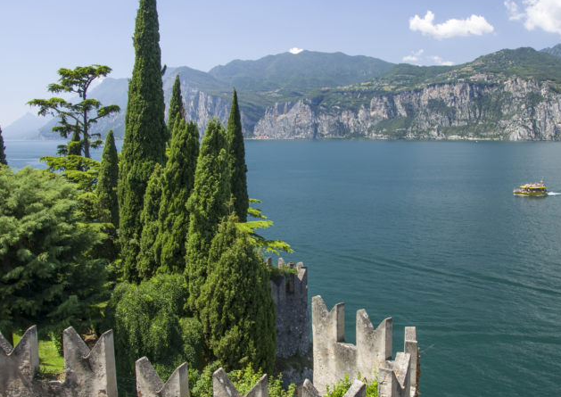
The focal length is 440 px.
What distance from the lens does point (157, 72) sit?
22.4m

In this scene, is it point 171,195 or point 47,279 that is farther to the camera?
point 171,195

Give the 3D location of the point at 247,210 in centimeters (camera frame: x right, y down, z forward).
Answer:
(-198, 75, 2652)

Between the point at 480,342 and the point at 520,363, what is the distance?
8.92 ft

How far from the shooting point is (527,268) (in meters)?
38.7

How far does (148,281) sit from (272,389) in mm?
8006

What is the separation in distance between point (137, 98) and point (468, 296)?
90.5ft

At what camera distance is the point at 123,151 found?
21.5 metres

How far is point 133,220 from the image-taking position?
66.5 feet

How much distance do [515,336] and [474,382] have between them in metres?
6.59

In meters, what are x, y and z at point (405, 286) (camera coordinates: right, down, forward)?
(10.26, 7.24, 35.49)

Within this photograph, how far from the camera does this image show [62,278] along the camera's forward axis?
1457 cm

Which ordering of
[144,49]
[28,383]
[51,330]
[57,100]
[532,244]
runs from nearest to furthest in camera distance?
[28,383]
[51,330]
[144,49]
[57,100]
[532,244]

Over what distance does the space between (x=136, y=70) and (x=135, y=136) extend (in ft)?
11.3

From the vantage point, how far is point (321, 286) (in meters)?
35.7

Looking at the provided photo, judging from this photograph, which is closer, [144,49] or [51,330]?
[51,330]

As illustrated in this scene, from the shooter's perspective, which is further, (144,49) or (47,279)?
(144,49)

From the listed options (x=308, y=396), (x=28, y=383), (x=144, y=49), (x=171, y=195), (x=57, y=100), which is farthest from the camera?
(x=57, y=100)

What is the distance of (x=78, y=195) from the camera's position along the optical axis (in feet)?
55.6

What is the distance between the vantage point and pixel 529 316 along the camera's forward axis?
1186 inches

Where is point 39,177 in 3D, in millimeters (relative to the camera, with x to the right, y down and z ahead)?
(-8828, -792, 16377)

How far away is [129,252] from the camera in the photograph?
19.5 meters

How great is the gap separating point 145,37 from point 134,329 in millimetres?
15160
